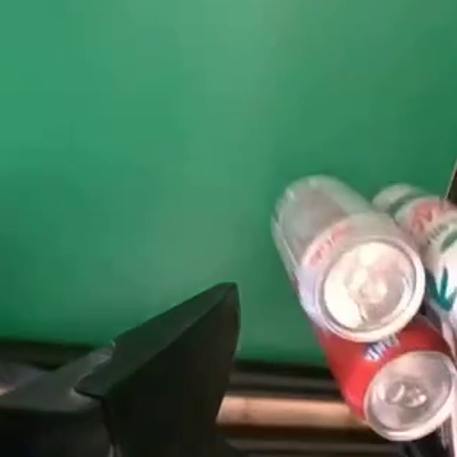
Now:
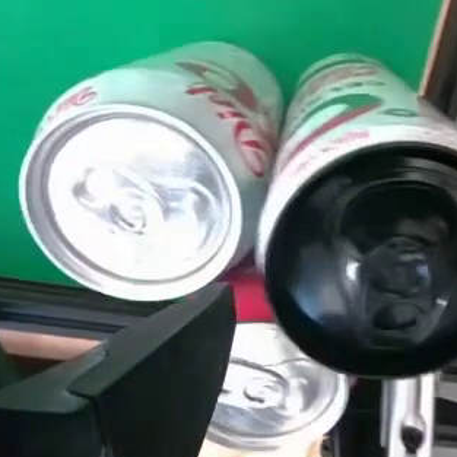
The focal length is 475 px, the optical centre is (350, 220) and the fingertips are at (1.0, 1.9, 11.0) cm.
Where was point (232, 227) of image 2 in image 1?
[415, 295]
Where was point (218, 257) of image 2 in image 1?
[406, 311]
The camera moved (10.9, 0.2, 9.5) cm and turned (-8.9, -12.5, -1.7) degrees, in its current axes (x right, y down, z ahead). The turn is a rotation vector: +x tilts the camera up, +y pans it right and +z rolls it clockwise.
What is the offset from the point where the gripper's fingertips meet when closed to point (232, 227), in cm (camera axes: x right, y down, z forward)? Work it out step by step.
Same point in image 1: (415, 295)
Lens distortion: small
Without the rotation = (415, 295) rotated by (8.9, 12.5, 1.7) degrees = (523, 226)
Shift in x = 523 - 232 = 291 px
Pixels from centre = 523 - 350 = 173 px
Depth = (focal length * move right - pixels from centre * move ahead) / shift = (475 * 10.9 - 173 * 9.5) / 291 = (5177.5 - 1643.5) / 291 = 3534 / 291 = 12.1 cm
Right of the camera = (x - centre x) * depth / focal length = (232 - 350) * 12.1 / 475 = -3.0 cm
Down from the camera = (y - centre y) * depth / focal length = (227 - 220) * 12.1 / 475 = 0.2 cm
Offset = (right, down, depth) - fingertips = (-3.0, 0.2, 12.1) - (1.0, 1.9, 11.0) = (-4.0, -1.7, 1.1) cm
Would the fingertips close on that exact spot? no
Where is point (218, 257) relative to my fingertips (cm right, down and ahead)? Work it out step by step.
Same point in image 1: (406, 311)
Lens distortion: small
Without the rotation = (406, 311) rotated by (8.9, 12.5, 1.7) degrees = (512, 242)
Shift in x = 512 - 218 = 294 px
Pixels from centre = 512 - 350 = 162 px
Depth = (focal length * move right - pixels from centre * move ahead) / shift = (475 * 10.9 - 162 * 9.5) / 294 = (5177.5 - 1539) / 294 = 3638.5 / 294 = 12.4 cm
Right of the camera = (x - centre x) * depth / focal length = (218 - 350) * 12.4 / 475 = -3.4 cm
Down from the camera = (y - centre y) * depth / focal length = (257 - 220) * 12.4 / 475 = 1.0 cm
Offset = (right, down, depth) - fingertips = (-3.4, 1.0, 12.4) - (1.0, 1.9, 11.0) = (-4.4, -0.9, 1.4) cm
Would the fingertips close on that exact spot? no
